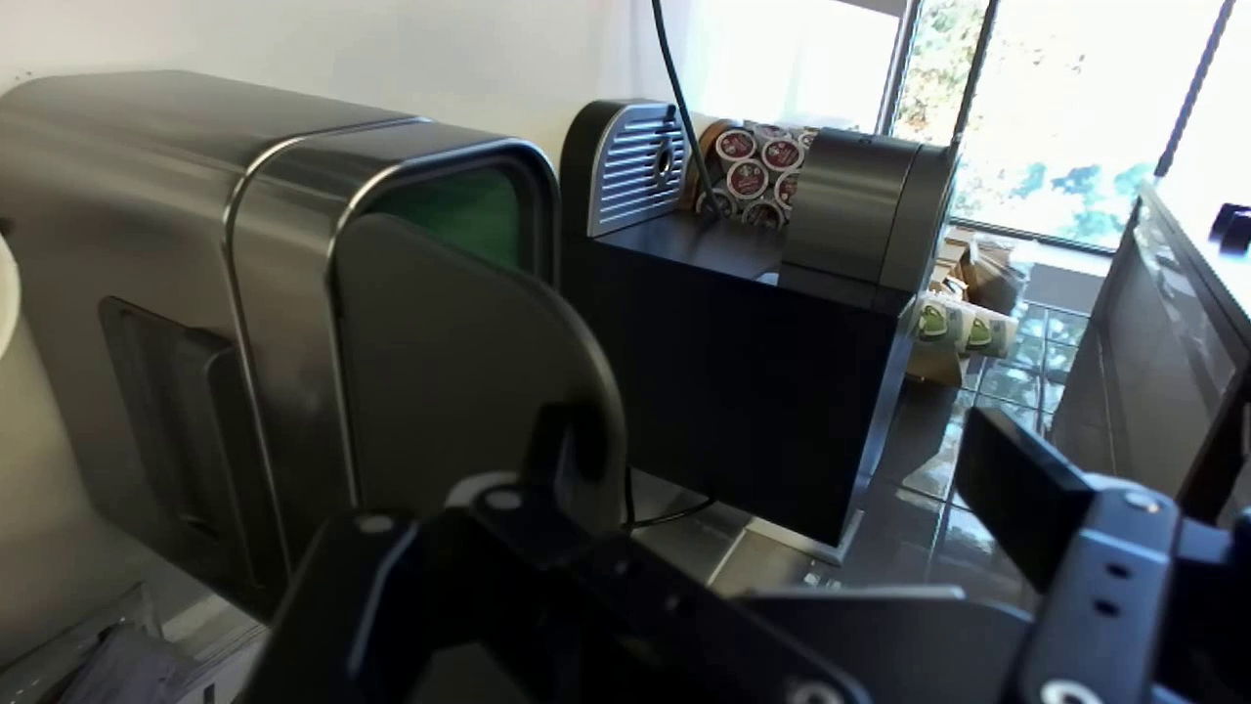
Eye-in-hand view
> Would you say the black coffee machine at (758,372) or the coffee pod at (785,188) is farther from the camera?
the coffee pod
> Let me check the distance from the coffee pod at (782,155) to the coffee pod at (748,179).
1.9in
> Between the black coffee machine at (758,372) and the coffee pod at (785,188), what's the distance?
11.1in
